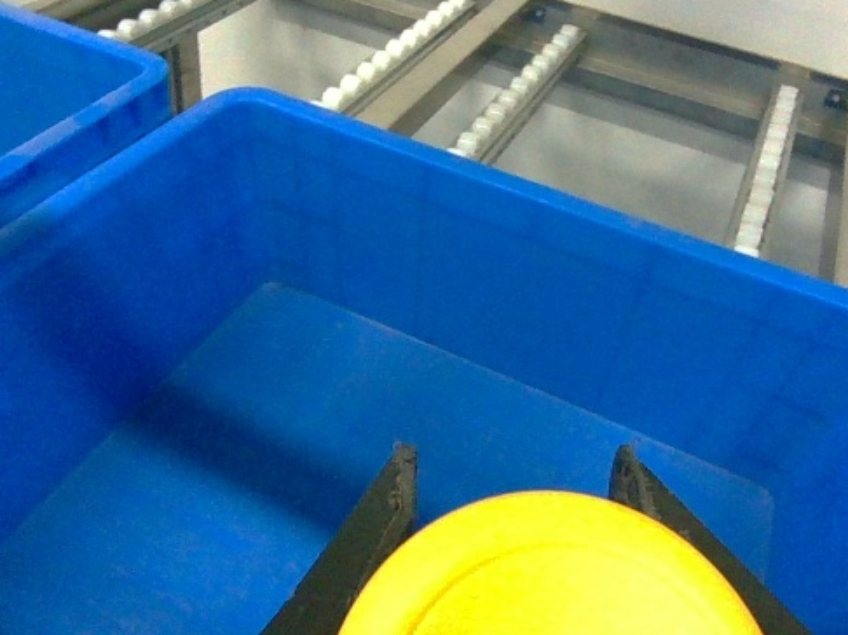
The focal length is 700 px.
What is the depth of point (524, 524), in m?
0.067
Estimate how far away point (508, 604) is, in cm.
6.2
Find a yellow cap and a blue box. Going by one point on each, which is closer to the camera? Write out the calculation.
Yellow cap: at (541, 606), depth ~ 6.2 cm
Blue box: at (142, 398), depth ~ 45.2 cm
Depths: 6.2 < 45.2
Closer: yellow cap
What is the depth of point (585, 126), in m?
0.992
